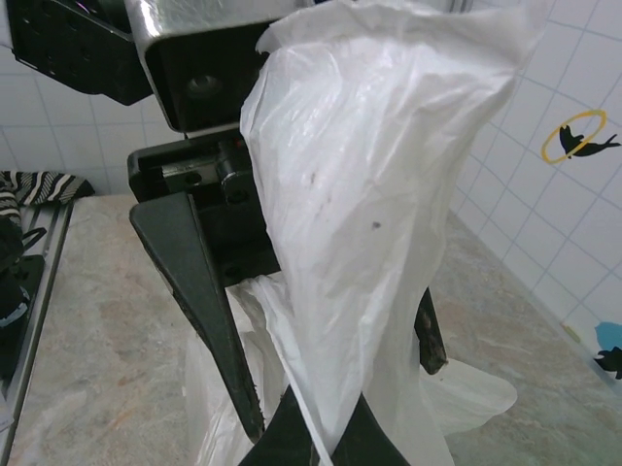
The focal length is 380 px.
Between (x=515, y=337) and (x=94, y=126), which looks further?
(x=94, y=126)

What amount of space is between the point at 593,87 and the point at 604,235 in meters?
0.211

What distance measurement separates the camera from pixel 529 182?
2.129ft

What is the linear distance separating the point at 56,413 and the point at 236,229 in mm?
389

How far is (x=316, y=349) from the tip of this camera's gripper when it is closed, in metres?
0.011

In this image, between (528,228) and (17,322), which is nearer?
(17,322)

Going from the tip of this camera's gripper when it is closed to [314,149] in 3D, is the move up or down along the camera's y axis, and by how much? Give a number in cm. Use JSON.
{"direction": "up", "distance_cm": 5.7}

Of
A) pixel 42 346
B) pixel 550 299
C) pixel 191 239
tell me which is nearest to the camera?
pixel 191 239

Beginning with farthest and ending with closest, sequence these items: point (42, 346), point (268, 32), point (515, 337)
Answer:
1. point (515, 337)
2. point (42, 346)
3. point (268, 32)

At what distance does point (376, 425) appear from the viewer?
6.0 centimetres

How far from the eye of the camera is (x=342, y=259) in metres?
0.093

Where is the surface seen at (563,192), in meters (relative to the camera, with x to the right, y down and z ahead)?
(0.391, -0.064, 0.592)

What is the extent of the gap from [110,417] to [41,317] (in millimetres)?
184

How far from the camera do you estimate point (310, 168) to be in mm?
99

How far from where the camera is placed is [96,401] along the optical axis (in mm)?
412

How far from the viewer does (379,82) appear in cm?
9.9

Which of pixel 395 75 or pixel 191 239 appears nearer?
pixel 395 75

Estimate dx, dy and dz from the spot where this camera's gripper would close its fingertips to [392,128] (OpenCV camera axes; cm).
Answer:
(1.7, -6.1, 0.1)

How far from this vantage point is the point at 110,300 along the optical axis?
519 millimetres

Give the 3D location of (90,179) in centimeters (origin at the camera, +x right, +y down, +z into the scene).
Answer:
(-43.1, -10.5, 72.6)

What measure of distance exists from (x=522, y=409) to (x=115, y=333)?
521mm

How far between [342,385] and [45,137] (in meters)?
0.775

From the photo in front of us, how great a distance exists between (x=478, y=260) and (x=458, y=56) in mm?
654

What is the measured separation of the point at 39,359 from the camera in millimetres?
441

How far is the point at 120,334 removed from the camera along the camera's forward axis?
18.92 inches

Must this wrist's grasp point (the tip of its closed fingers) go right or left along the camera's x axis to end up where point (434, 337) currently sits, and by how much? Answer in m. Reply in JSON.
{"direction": "right", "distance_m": 0.039}

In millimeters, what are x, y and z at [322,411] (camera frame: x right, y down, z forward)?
(1, 30, 64)
